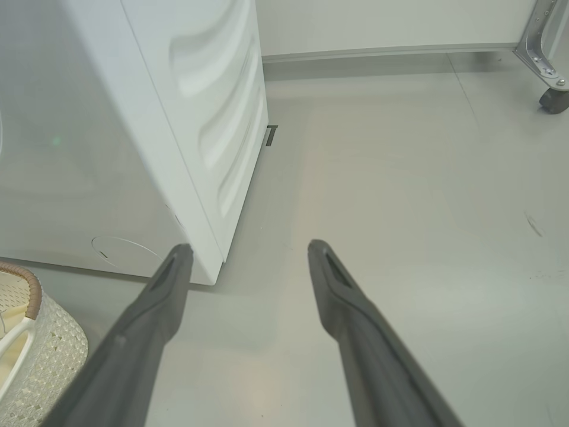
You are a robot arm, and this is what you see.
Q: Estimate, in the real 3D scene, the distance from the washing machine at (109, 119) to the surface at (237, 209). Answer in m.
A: That's roughly 0.300 meters.
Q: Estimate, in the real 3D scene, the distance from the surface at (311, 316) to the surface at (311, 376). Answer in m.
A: That's roughly 0.074 meters.
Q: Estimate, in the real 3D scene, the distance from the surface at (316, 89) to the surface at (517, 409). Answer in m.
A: That's roughly 0.739 meters.
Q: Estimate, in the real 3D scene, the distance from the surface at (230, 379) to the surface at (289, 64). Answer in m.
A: That's roughly 0.815 meters.
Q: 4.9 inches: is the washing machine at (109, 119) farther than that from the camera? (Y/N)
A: Y.
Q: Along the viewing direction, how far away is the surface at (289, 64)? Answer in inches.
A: 33.4 inches from the camera.
